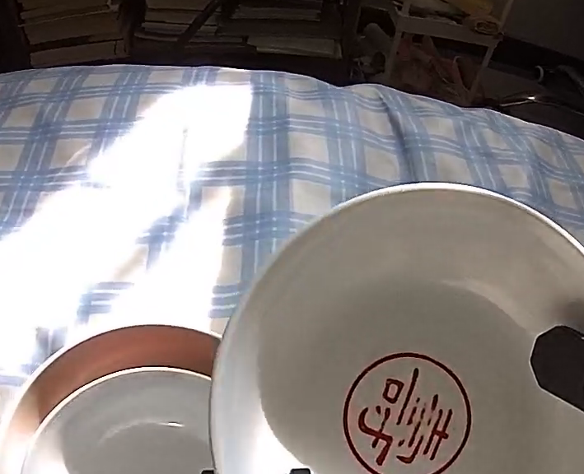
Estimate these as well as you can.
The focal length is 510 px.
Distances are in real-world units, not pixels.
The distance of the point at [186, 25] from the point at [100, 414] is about 929 mm.
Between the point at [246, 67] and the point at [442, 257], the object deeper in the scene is the point at [246, 67].
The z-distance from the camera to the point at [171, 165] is 350 mm.
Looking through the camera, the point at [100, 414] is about 190 mm away.
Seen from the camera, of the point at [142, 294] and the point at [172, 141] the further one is the point at [172, 141].
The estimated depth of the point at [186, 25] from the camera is 957 mm.
